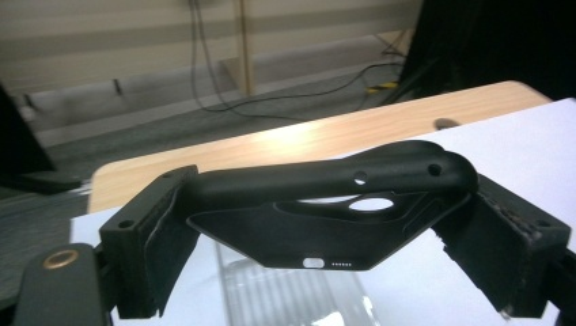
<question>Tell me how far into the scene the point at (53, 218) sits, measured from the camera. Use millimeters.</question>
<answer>I'd say 1139 mm.</answer>
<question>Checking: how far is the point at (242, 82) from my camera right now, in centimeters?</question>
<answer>Somewhere near 161.7 cm.</answer>
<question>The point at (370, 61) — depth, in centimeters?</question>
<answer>Its depth is about 203.8 cm.</answer>
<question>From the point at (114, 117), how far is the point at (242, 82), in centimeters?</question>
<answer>The distance is about 69.5 cm.</answer>
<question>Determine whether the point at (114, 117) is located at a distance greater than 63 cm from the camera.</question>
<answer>yep</answer>
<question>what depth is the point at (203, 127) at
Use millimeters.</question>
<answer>Around 1517 mm.</answer>
